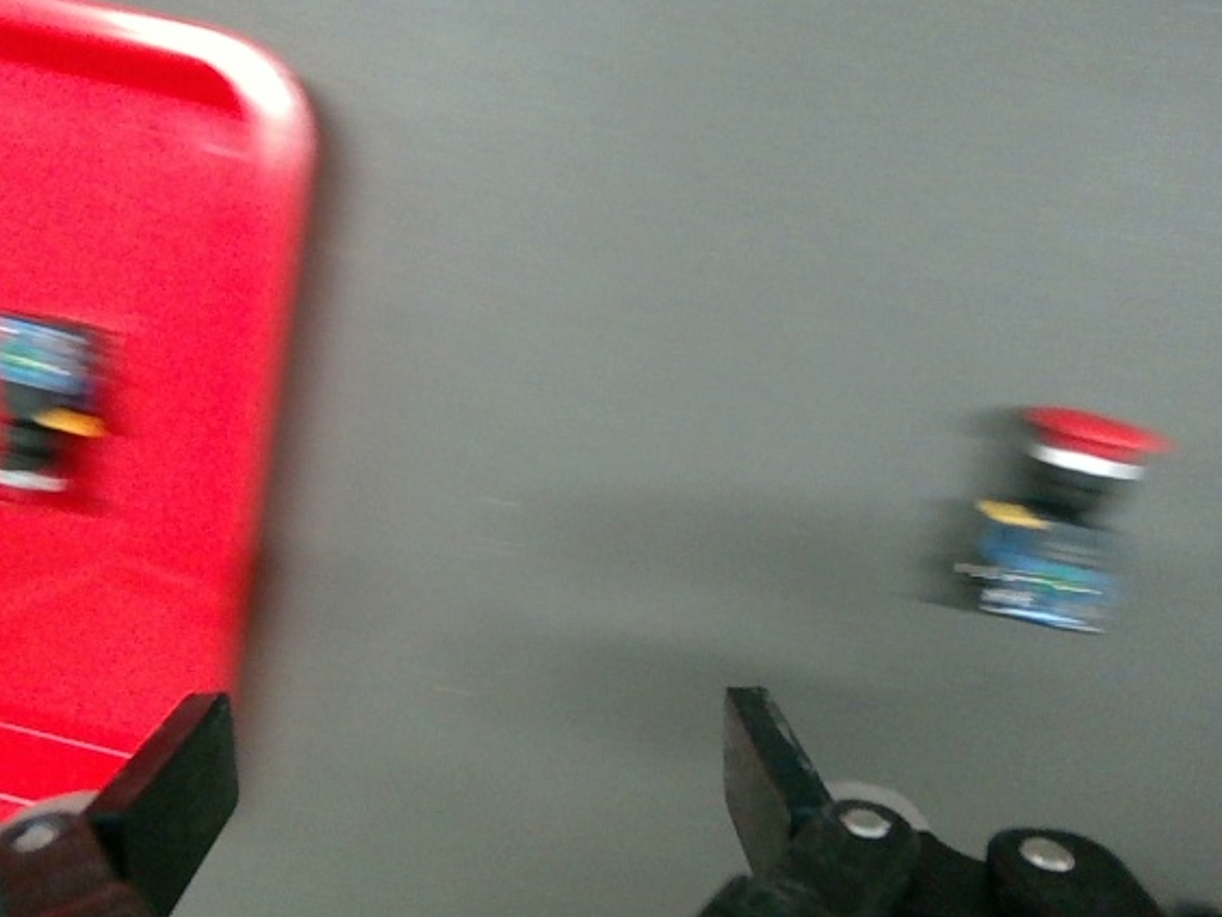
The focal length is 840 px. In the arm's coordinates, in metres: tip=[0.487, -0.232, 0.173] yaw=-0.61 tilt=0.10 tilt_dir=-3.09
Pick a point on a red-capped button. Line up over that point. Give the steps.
Red-capped button: pixel (1064, 428)
Going straight down, the gripper lands at: (545, 514)
Offset right in the image ≈ 0.194 m
Offset up in the image ≈ 0.035 m
Image right, in the arm's axes = (cos(yaw), sin(yaw)) = (cos(-0.61), sin(-0.61)) = (0.820, -0.573)
Image up, in the arm's axes = (-sin(yaw), cos(yaw)) = (0.573, 0.820)
Move = offset right × image right + offset up × image up = 0.194 × (0.820, -0.573) + 0.035 × (0.573, 0.820) = (0.179, -0.082) m
New position = tip + move = (0.487, -0.232) + (0.179, -0.082) = (0.666, -0.314) m
Distance to move = √(0.179² + (-0.082)²) = 0.197 m
Lined up to begin with (within 0.02 m)? 0.197 ≥ 0.02, so no
